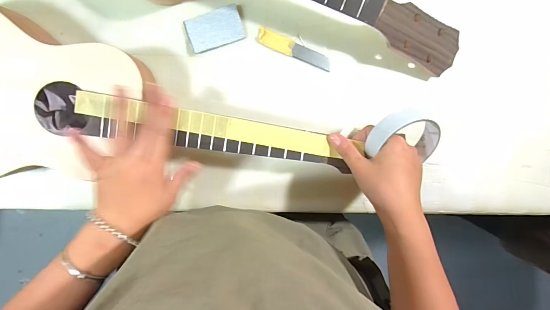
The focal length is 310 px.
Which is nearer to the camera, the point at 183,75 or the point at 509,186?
the point at 183,75

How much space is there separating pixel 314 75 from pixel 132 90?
8.73 inches

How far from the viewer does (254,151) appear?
35.7 centimetres

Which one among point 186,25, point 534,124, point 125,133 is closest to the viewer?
point 125,133

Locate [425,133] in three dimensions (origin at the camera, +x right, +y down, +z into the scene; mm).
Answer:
(179, -26, 374)

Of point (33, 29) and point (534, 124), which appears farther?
point (534, 124)

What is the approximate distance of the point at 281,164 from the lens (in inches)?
16.46

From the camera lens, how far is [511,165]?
1.447 feet

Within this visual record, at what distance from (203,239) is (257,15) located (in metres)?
0.292

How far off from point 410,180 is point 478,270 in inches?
58.76

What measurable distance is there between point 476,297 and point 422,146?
1.529 meters

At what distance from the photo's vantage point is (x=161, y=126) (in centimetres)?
32.6

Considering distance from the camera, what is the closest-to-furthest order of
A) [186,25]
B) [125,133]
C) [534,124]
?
1. [125,133]
2. [186,25]
3. [534,124]

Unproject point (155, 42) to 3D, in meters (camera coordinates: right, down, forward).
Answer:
(-0.152, -0.143, 0.392)

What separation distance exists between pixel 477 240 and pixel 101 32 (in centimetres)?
166.4

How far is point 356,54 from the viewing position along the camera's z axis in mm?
405

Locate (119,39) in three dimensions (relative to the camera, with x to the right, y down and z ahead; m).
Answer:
(-0.194, -0.144, 0.385)

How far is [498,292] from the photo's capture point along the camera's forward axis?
1414 millimetres

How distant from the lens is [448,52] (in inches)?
15.68

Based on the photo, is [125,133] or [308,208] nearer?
[125,133]

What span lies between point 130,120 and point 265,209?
0.661ft

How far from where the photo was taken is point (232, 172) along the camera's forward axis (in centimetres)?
42.0

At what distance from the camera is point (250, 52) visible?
1.301 feet
